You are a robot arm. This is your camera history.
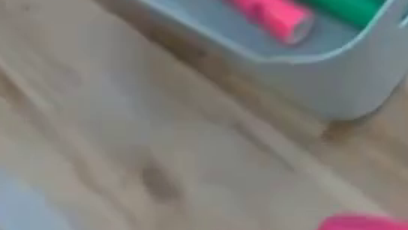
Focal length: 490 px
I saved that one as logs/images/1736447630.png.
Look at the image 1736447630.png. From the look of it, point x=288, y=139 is 0.266 m from the camera.
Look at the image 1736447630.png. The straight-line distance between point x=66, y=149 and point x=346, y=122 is 0.183 m.
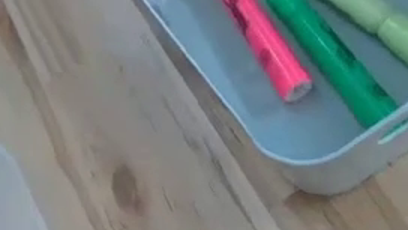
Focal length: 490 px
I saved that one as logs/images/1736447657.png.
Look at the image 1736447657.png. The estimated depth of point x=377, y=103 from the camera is 0.251 m.
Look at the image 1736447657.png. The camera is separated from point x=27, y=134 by 0.337 m.
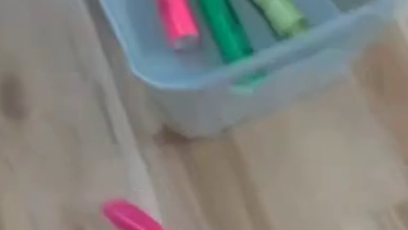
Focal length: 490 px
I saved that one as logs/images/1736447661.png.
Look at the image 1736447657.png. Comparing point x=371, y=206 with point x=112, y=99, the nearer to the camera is point x=371, y=206.
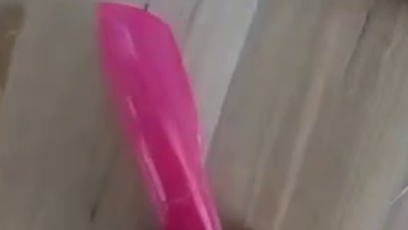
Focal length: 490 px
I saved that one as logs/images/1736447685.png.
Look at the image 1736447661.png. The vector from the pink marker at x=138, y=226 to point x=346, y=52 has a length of 0.140 m.
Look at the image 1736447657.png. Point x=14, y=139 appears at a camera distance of 0.339 m.
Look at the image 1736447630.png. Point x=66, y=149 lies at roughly 0.329 m from the camera.
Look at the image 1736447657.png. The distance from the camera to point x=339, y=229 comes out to 0.249 m.
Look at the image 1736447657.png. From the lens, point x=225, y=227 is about 0.267 m away.
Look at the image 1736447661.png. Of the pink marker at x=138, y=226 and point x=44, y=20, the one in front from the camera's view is the pink marker at x=138, y=226.
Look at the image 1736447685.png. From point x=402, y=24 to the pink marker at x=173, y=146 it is 0.048 m.
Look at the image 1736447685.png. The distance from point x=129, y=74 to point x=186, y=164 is 0.018 m.
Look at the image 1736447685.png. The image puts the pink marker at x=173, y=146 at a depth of 0.082 m.
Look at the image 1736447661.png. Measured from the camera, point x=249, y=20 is 0.311 m away.
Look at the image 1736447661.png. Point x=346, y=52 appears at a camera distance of 0.257 m.
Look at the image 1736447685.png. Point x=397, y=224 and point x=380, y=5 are 0.043 m apart.
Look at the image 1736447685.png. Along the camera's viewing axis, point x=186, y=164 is 0.083 m out.
